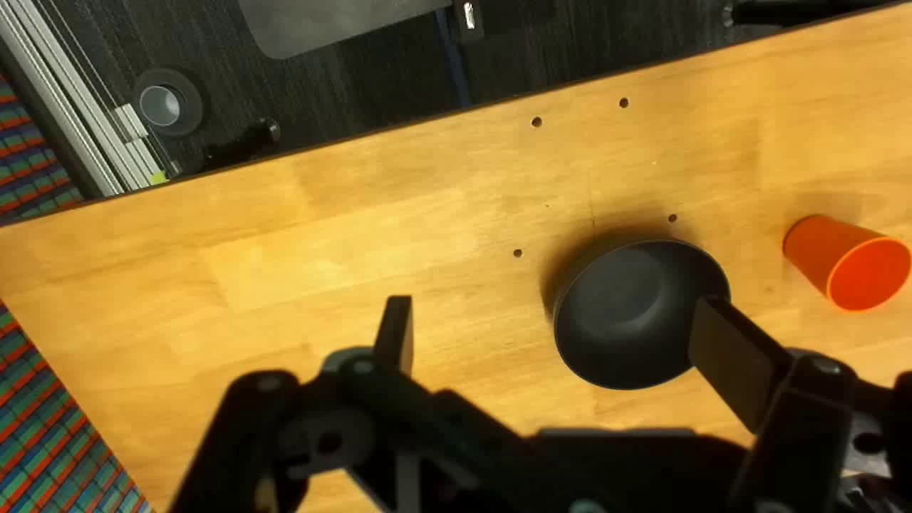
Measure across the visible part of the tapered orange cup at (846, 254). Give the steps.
Real size ≈ 7.6 cm
Edge pixels: (831, 301), (857, 225)
Size in pixels = √((857 − 831)² + (301 − 225)²) = 80 px
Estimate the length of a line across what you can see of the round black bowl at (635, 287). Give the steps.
Real size ≈ 15.6 cm
Edge pixels: (641, 241), (641, 387)
Size in pixels = 387 − 241 = 146 px
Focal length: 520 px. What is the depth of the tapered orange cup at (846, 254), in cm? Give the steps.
Depth = focal length × real size ÷ size in pixels = 520 × 7.6 ÷ 80 = 49.4 cm
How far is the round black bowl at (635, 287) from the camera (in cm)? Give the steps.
Depth = focal length × real size ÷ size in pixels = 520 × 15.6 ÷ 146 = 55.6 cm
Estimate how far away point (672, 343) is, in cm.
55.9
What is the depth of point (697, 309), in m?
0.16
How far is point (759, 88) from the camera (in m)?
0.48
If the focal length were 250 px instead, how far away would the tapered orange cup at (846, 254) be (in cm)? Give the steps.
Depth = focal length × real size ÷ size in pixels = 250 × 7.6 ÷ 80 = 23.8 cm
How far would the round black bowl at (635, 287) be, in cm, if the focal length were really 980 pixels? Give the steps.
Depth = focal length × real size ÷ size in pixels = 980 × 15.6 ÷ 146 = 104.7 cm
